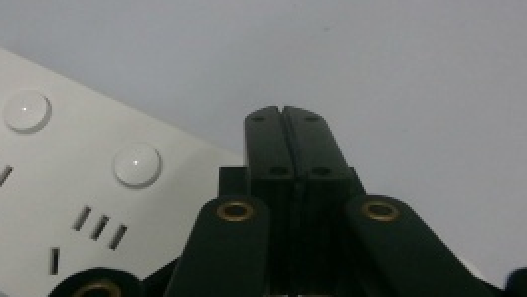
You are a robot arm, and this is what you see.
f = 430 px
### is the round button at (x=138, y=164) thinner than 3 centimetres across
Yes.

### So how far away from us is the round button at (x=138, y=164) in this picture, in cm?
13.7 centimetres.

